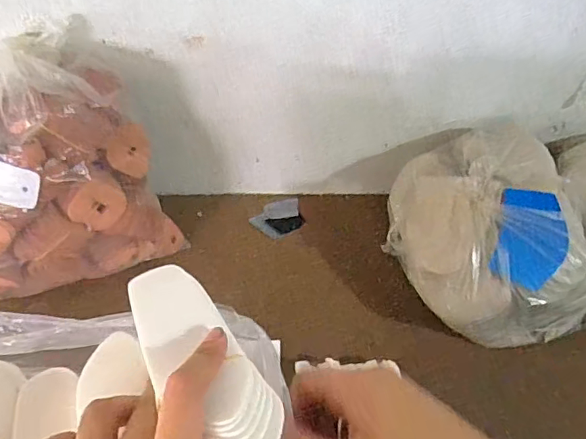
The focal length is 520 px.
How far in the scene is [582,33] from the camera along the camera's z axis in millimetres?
771

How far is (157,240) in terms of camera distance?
79.6 centimetres

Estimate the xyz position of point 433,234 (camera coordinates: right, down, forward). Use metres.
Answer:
(0.206, 0.022, 0.764)

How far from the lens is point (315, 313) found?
92.3 centimetres

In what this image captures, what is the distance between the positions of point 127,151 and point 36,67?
147 millimetres

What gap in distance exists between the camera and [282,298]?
0.93 meters

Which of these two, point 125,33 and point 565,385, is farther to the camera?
point 565,385

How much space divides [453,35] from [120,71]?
477 millimetres

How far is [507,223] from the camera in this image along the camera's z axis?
729 millimetres

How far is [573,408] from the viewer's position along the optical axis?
786mm

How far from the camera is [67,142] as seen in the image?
2.043 ft

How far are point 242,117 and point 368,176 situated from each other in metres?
0.26

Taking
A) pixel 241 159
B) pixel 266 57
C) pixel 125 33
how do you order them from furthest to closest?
pixel 241 159
pixel 266 57
pixel 125 33

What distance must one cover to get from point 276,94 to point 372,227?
29.1 cm

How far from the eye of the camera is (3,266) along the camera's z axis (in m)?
0.68

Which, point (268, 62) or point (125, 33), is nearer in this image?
point (125, 33)

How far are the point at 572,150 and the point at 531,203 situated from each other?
7.43 inches

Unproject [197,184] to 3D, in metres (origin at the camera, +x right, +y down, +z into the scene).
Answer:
(-0.164, -0.060, 0.885)

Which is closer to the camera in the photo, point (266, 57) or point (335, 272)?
point (266, 57)

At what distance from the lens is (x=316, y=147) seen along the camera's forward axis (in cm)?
89.2

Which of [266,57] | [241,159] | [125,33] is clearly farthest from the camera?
[241,159]

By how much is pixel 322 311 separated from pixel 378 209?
0.686ft

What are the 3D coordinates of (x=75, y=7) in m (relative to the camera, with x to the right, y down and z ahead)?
(-0.277, -0.270, 0.650)
